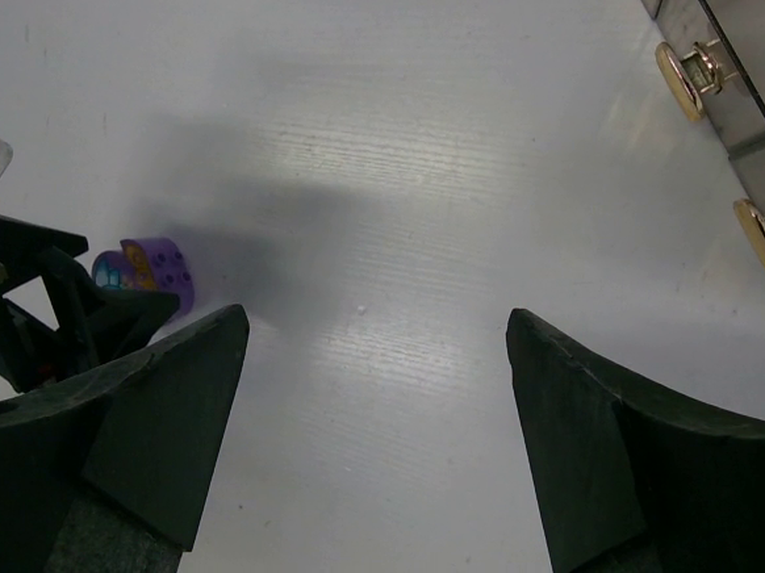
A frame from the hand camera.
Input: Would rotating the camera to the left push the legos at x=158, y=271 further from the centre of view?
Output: No.
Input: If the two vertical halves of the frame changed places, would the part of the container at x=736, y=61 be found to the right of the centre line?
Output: No.
